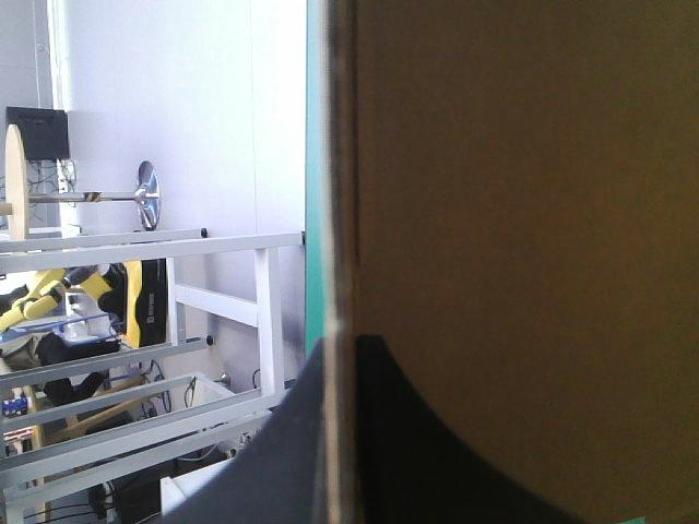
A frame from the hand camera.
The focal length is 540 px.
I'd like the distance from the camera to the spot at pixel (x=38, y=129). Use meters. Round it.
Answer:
3.9
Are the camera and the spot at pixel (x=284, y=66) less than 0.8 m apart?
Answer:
No
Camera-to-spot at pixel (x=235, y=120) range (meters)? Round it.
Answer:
2.1
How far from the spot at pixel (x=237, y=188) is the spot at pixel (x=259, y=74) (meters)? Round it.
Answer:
0.4
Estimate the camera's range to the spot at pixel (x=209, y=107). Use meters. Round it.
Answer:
2.2
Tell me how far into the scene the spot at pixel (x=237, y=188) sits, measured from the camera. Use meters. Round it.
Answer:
2.1
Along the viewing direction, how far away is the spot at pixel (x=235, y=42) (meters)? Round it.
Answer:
2.0
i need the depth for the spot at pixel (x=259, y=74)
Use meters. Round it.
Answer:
1.9
